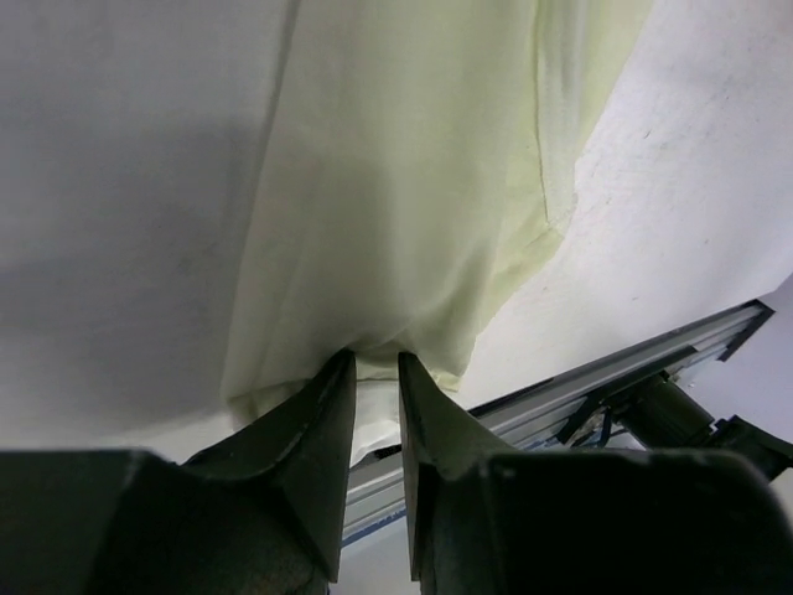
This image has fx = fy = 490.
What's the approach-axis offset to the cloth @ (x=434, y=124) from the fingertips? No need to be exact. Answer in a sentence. Counting only the direction the gripper points, the cloth is ahead of the jaw tips by 2 centimeters.
